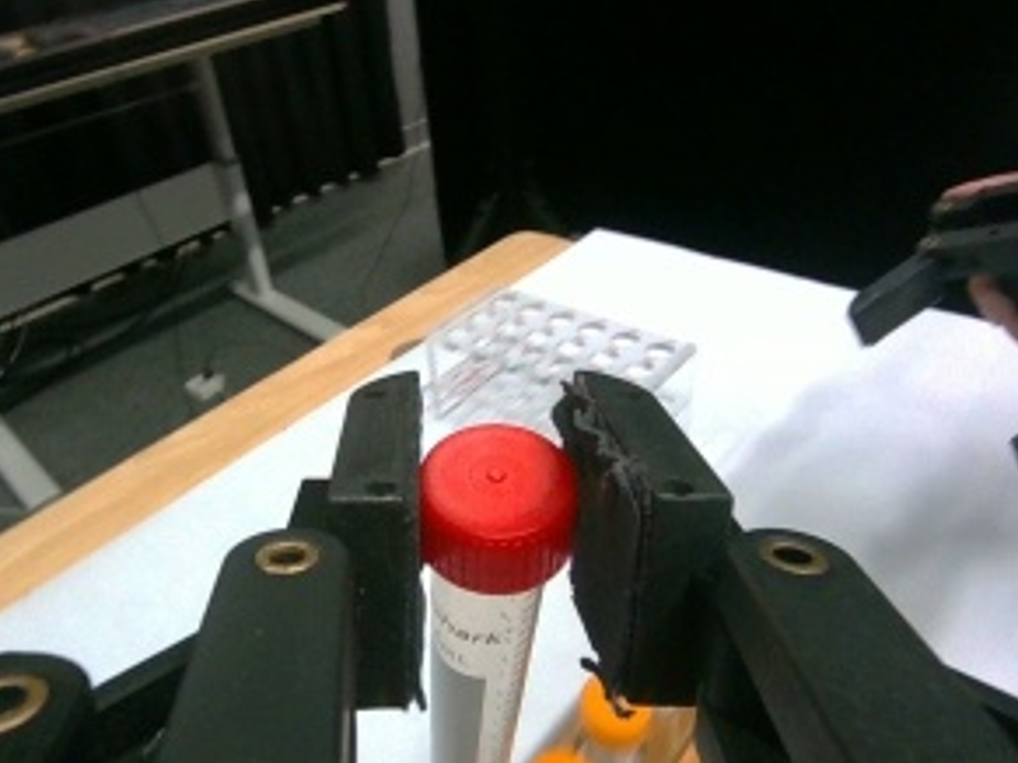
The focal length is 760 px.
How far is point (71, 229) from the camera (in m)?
1.670
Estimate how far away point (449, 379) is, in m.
0.525
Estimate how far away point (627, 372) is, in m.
0.450
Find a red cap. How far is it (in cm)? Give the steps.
Pixel: (498, 484)
Edge pixels: (498, 425), (498, 593)
Apparent span = 593 - 425 = 168 px
True span ≈ 2.1 cm
Distance from the camera = focal length * true span / apparent span = 760 * 2.1 / 168 = 9.5 cm
